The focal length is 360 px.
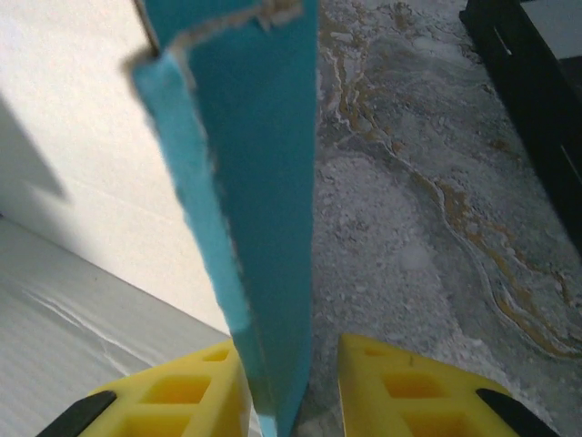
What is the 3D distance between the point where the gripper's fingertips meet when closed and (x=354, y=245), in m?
0.074

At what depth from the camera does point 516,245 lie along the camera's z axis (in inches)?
5.78

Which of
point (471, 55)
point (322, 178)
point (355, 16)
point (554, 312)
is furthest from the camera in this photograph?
point (355, 16)

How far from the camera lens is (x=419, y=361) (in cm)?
7.4

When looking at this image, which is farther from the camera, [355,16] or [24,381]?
[355,16]

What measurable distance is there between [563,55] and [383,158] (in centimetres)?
8.1

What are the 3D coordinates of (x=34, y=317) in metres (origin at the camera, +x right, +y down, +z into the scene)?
(-0.121, 0.046, 0.165)

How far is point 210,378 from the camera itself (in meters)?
0.070

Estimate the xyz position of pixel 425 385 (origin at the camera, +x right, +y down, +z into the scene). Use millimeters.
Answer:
(27, 34, 71)

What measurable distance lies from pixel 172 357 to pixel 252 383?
0.265 ft

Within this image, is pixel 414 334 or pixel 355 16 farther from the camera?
pixel 355 16

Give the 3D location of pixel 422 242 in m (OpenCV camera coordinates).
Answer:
(0.057, 0.010, 0.154)

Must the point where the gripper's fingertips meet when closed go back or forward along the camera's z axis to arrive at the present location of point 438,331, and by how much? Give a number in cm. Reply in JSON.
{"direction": "forward", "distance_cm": 4.2}

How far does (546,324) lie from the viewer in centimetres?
13.1

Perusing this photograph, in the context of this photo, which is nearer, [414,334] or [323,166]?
[414,334]

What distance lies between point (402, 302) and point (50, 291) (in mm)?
164

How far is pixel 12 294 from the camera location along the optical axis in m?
0.173

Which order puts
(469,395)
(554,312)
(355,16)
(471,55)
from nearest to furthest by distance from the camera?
1. (469,395)
2. (554,312)
3. (471,55)
4. (355,16)

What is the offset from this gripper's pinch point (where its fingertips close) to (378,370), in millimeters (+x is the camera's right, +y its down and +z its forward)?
(16, -5, -22)

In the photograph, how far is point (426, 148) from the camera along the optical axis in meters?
0.178

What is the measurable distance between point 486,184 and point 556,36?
0.214 feet

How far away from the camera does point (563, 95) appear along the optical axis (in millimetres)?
137

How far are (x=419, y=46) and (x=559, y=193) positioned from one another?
0.121m

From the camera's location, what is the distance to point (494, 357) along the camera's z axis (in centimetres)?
12.8

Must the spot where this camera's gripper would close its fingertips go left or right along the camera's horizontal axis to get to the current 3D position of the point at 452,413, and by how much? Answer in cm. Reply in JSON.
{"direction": "right", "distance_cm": 2.5}

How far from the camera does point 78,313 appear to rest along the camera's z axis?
0.534 feet

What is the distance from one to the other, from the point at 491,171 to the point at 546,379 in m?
0.089
